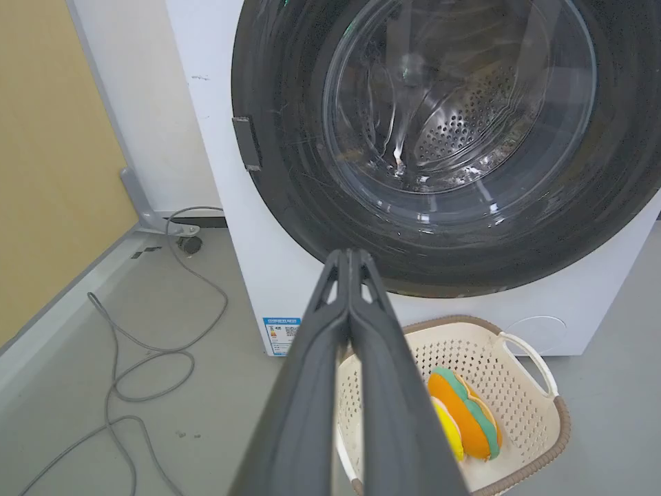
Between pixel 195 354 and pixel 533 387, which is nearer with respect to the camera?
pixel 533 387

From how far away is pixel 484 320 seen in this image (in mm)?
551

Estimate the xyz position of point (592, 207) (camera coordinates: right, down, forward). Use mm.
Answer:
(320, -50, 382)

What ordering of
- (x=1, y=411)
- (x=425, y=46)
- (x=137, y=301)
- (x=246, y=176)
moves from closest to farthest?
(x=425, y=46) < (x=246, y=176) < (x=1, y=411) < (x=137, y=301)

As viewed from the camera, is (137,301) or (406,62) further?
(137,301)

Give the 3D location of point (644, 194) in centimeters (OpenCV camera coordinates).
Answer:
(36.5, -6.2, 35.4)

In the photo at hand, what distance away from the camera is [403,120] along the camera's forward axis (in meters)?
0.433

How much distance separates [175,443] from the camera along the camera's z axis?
612 mm

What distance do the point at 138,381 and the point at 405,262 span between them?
62.0 centimetres

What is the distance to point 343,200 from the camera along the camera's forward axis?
46.1cm

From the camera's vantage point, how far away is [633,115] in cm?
32.0

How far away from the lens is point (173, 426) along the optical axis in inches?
25.19

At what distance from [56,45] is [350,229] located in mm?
862

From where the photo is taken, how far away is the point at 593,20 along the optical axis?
0.297 meters

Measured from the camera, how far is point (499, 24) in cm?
33.9

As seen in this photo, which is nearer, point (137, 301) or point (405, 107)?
point (405, 107)

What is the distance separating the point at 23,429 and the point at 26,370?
16.7 cm

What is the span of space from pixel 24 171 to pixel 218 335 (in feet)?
1.821

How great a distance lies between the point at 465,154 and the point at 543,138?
0.099 m

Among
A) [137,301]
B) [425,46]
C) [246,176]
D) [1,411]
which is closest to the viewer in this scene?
[425,46]

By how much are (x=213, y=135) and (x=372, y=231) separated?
23.7cm

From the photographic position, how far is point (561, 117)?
382mm

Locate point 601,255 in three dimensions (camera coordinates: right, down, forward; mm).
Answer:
(406, 12, 468)
